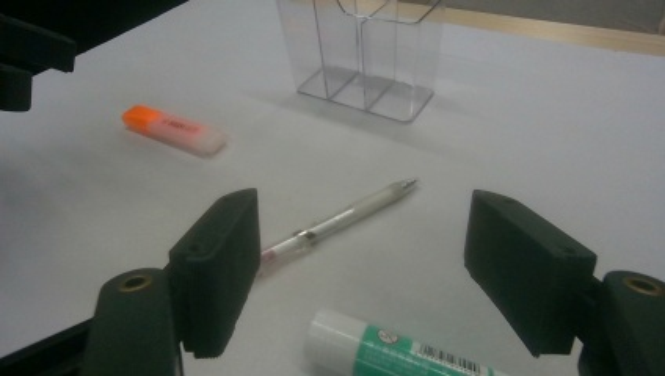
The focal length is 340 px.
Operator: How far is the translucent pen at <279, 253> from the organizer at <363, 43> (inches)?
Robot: about 6.7 inches
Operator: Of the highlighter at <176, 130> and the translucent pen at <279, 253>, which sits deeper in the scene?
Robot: the highlighter
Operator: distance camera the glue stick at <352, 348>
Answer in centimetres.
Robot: about 15.3 centimetres
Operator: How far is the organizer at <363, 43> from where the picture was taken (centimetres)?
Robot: about 26.3 centimetres
